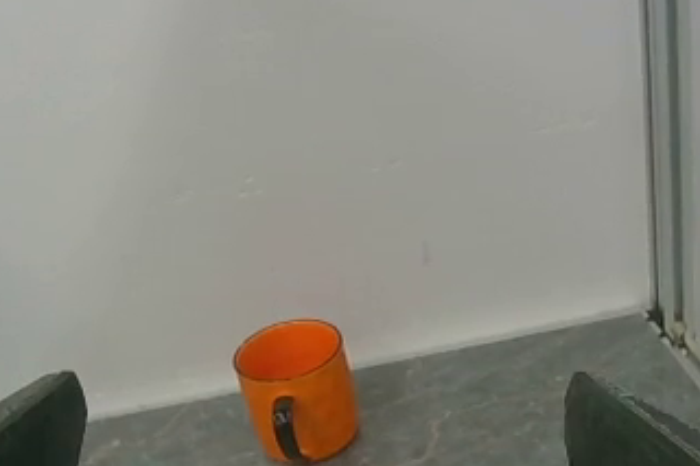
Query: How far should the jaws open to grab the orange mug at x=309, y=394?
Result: 8.3 centimeters.
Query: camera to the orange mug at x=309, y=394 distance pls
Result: 63.8 centimeters.
